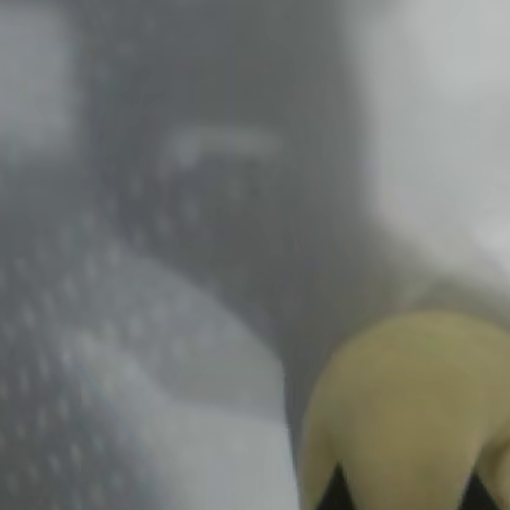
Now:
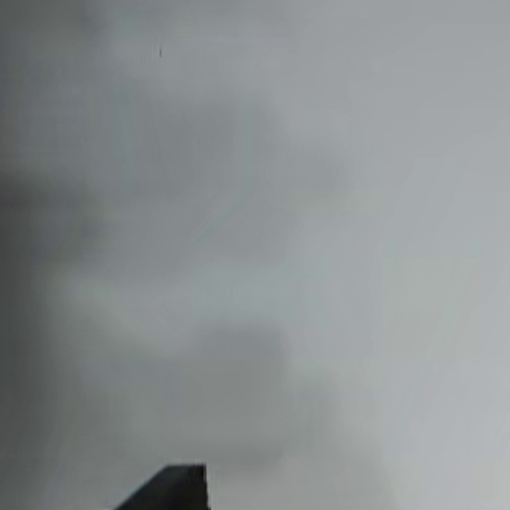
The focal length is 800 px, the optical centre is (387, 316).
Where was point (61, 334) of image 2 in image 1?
out of view
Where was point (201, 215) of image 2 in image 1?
out of view
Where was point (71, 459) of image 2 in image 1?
out of view
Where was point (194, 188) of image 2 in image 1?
out of view
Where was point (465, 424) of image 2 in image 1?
out of view
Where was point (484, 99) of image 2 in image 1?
out of view
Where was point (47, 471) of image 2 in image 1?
out of view
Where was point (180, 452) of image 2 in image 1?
out of view
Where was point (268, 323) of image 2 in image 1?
out of view
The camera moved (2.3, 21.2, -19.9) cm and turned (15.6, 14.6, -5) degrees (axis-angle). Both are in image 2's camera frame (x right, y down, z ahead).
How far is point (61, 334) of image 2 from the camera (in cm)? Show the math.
Match in image 1: out of view, so can't triangulate
Estimated depth ≈ 34.0 cm
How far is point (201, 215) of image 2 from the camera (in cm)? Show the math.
Match in image 1: out of view, so can't triangulate
Estimated depth ≈ 34.5 cm
